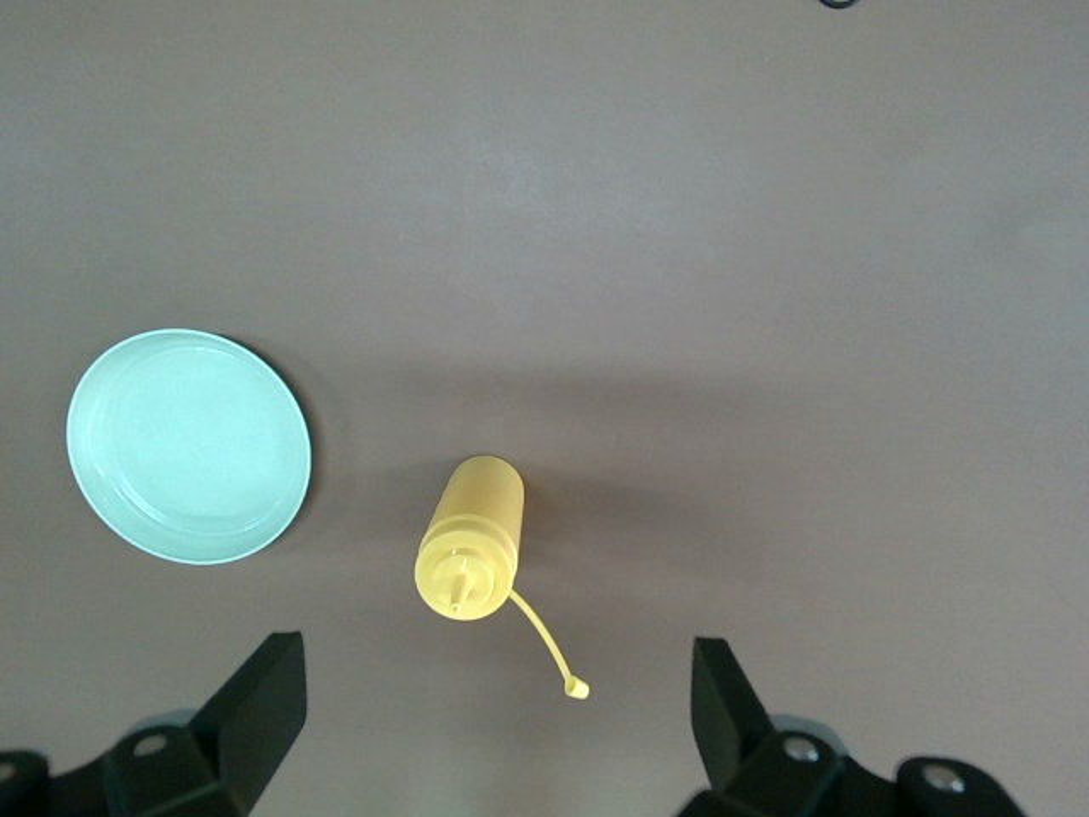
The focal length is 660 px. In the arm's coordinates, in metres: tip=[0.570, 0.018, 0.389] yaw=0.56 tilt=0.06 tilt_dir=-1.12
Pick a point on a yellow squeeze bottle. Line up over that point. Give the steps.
Yellow squeeze bottle: pixel (467, 562)
Spot straight below the gripper: (534, 398)
Error right in the picture ≈ -0.039 m
Error up in the picture ≈ -0.072 m
Picture right, in the arm's axes = (cos(yaw), sin(yaw)) = (cos(0.56), sin(0.56)) = (0.847, 0.531)
Picture up, in the arm's axes = (-sin(yaw), cos(yaw)) = (-0.531, 0.847)
Move = error right × picture right + error up × picture up = -0.039 × (0.847, 0.531) + (-0.072) × (-0.531, 0.847) = (0.005, -0.082) m
Target = tip + move = (0.570, 0.018) + (0.005, -0.082) = (0.575, -0.064) m
Length of the move = √(0.005² + (-0.082)²) = 0.082 m
Already lined up (within 0.02 m)? 0.082 ≥ 0.02, so no
